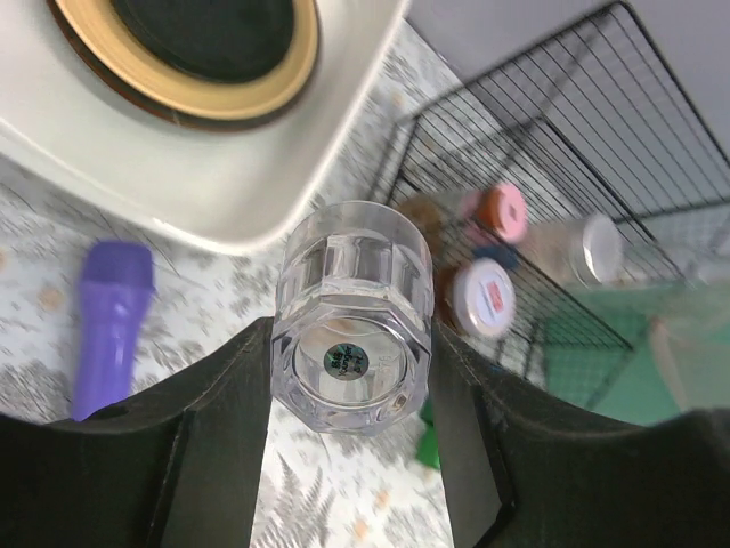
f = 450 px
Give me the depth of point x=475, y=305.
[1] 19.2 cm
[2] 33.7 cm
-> 2
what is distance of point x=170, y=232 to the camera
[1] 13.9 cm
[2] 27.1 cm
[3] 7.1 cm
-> 2
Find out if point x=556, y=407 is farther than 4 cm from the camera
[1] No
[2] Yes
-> 2
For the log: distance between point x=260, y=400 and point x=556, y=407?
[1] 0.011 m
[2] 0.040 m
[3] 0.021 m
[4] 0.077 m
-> 4
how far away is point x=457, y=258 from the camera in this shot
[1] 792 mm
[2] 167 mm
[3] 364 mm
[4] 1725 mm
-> 3
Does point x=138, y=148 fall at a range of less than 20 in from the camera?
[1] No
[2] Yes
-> 2
